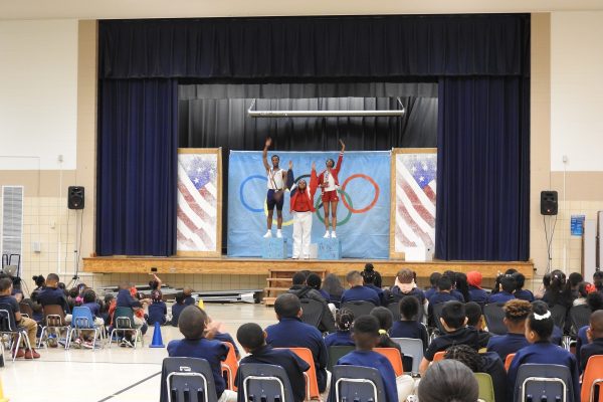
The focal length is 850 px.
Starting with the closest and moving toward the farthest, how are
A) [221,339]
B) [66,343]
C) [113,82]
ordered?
[221,339] → [66,343] → [113,82]

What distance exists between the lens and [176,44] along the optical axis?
64.7 ft

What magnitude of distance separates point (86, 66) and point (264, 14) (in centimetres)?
443

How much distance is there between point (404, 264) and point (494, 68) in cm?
485

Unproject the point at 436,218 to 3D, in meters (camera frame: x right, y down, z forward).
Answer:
(3.07, 0.40, 19.20)

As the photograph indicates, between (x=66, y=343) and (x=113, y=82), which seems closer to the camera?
(x=66, y=343)

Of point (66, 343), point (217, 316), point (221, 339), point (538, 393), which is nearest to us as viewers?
point (538, 393)

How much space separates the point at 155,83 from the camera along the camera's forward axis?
20.0 m

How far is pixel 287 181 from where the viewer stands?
19.3 m

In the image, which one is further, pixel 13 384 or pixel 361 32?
pixel 361 32

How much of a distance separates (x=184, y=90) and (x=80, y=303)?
318 inches

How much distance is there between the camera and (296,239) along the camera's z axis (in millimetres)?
18938

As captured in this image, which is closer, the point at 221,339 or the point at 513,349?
the point at 513,349

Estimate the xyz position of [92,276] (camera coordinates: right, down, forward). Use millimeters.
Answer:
(-4912, 1787, 19906)

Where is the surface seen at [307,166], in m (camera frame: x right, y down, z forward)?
(0.13, -0.84, 20.39)

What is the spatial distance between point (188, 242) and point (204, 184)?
4.73 ft

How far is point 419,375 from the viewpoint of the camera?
7.91m

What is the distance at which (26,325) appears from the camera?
11656 millimetres

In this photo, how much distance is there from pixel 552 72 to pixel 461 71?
6.52ft

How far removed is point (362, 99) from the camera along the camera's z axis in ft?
68.1

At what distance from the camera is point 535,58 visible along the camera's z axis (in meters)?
18.9

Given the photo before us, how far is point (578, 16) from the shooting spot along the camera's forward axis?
1878 centimetres

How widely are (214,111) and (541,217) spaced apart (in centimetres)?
838
